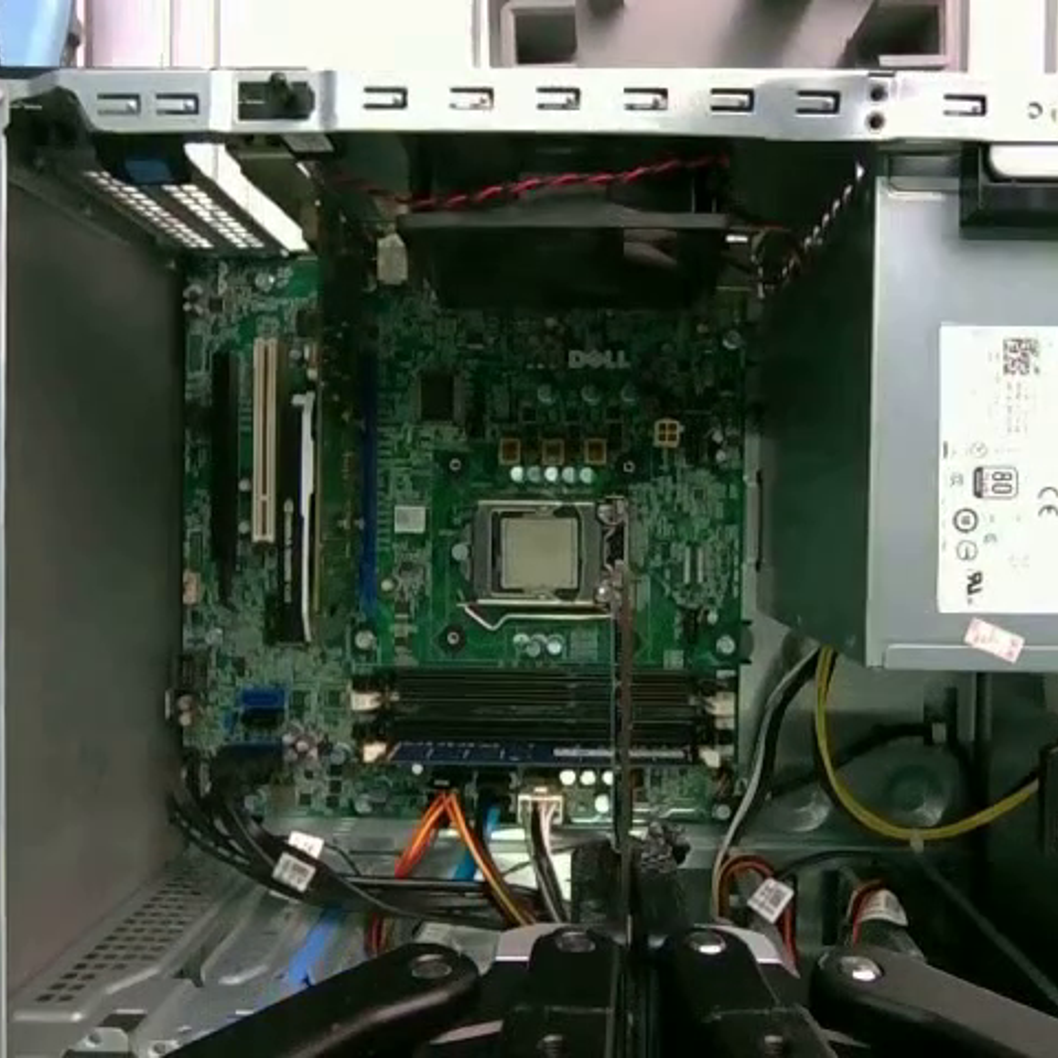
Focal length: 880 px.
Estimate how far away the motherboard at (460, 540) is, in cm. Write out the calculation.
True size ≈ 24.1 cm
Opposite edges: (186, 533), (741, 548)
Size in pixels = √((741 − 186)² + (548 − 533)²) = 555 px
Distance = focal length × true size / size in pixels = 880 × 24.1 / 555 = 38.2 cm
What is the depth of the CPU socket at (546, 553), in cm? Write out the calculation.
True size ≈ 5.5 cm
Opposite edges: (475, 551), (603, 555)
Size in pixels = √((603 − 475)² + (555 − 551)²) = 128 px
Distance = focal length × true size / size in pixels = 880 × 5.5 / 128 = 37.8 cm
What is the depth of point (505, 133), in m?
0.222
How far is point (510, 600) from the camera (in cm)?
37.5
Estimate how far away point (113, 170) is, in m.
0.251
